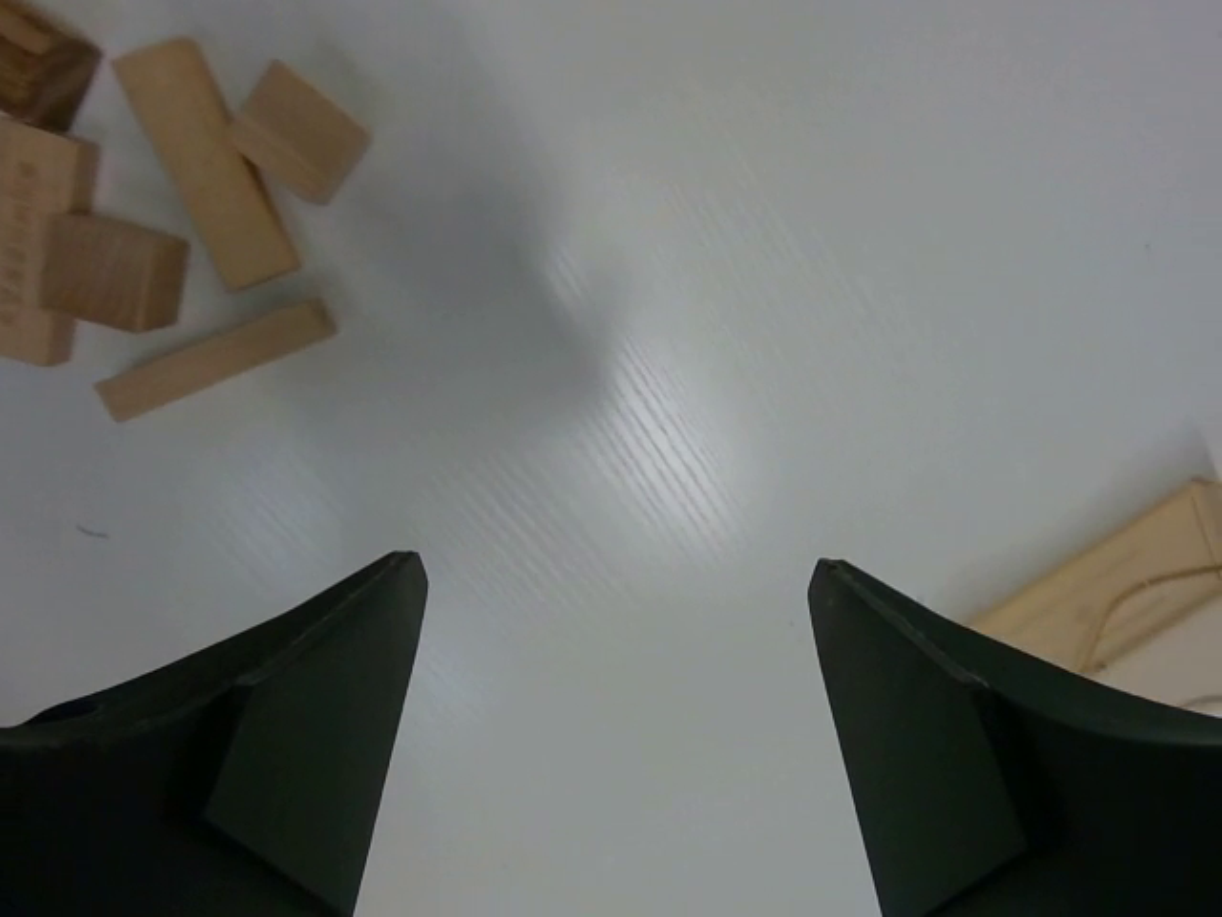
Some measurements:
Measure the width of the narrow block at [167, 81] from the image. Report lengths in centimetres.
2.2 centimetres, roughly.
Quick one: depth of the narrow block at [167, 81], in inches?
Maybe 9.1 inches.
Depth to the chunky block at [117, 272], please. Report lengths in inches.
Approximately 9.1 inches.
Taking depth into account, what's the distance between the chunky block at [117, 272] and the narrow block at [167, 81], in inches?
Looks like 2.4 inches.
